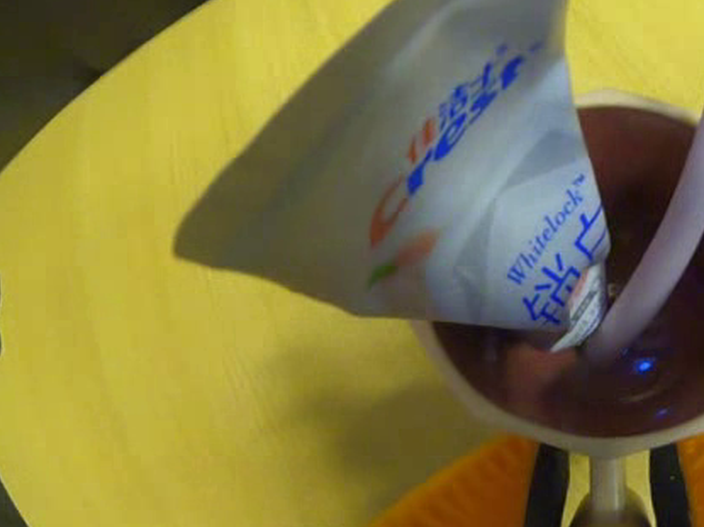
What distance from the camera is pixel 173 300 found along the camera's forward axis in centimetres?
33.8

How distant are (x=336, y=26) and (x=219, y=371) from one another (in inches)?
10.04

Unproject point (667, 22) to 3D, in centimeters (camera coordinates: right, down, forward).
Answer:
(16.6, -15.5, 23.7)

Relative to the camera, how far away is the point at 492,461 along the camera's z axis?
0.408 feet

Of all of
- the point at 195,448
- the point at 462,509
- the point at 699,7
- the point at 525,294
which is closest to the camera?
the point at 525,294

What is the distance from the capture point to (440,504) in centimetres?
10.8

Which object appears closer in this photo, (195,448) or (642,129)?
(642,129)

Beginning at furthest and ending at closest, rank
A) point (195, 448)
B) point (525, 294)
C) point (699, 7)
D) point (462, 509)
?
point (195, 448)
point (699, 7)
point (462, 509)
point (525, 294)

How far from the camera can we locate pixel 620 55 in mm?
245

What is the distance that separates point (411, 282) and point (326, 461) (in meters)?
0.23

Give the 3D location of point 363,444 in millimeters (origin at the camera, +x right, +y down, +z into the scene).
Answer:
(-2, 99, 258)

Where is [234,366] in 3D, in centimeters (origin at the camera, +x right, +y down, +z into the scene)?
(-7.1, 6.5, 30.3)

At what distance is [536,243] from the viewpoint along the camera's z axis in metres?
0.07

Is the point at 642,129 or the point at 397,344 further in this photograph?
the point at 397,344

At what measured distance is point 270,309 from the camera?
11.84 inches

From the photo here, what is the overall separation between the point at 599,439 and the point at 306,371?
0.21 metres

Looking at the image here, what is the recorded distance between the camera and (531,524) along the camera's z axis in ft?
0.31

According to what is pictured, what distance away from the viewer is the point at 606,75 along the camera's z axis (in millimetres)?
246

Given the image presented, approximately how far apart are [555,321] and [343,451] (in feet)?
0.67

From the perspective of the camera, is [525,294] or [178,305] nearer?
[525,294]

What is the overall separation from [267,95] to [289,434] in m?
0.23

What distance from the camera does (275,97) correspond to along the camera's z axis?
1.131ft

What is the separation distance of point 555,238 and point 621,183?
0.05 meters
